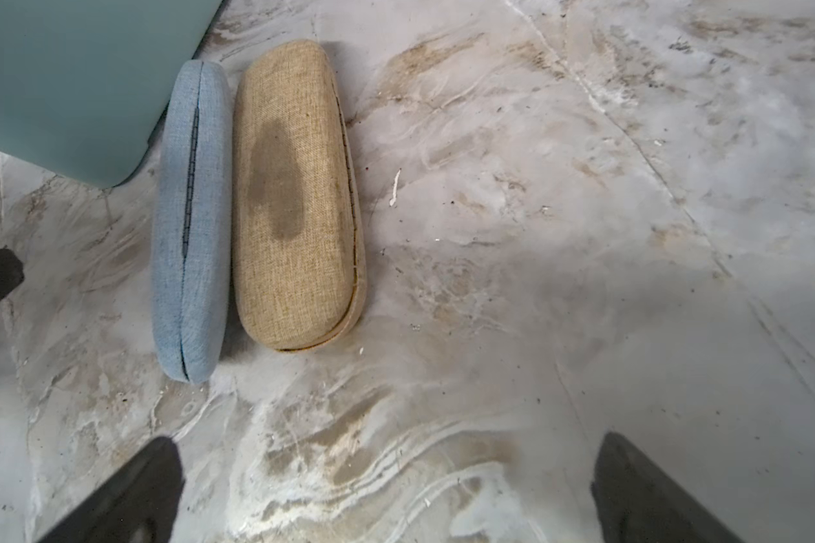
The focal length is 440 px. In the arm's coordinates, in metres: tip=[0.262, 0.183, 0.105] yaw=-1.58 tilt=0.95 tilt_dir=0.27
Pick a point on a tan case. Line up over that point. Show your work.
Tan case: pixel (293, 202)
Spot straight below the gripper: (471, 446)
Gap right in the image ≈ -0.070 m
Gap up in the image ≈ 0.094 m
Image right, in the arm's axes = (cos(yaw), sin(yaw)) = (cos(-1.58), sin(-1.58)) = (-0.009, -1.000)
Image up, in the arm's axes = (-sin(yaw), cos(yaw)) = (1.000, -0.009)
Move = gap right * image right + gap up * image up = -0.070 * (-0.009, -1.000) + 0.094 * (1.000, -0.009) = (0.095, 0.069) m
New position = tip + move = (0.262, 0.183) + (0.095, 0.069) = (0.357, 0.252) m
Distance to move = sqrt(0.095^2 + 0.069^2) = 0.117 m
Lined up before the move (within 0.02 m)? 0.117 >= 0.02, so no
